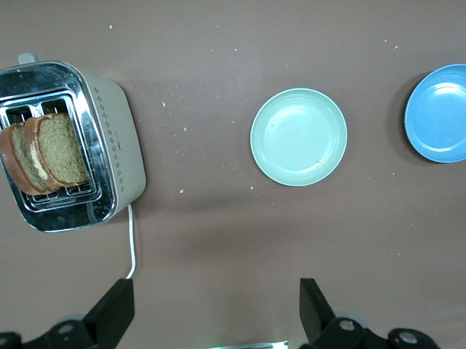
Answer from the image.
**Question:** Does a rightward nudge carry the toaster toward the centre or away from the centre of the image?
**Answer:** toward the centre

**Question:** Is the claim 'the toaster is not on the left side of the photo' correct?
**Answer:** no

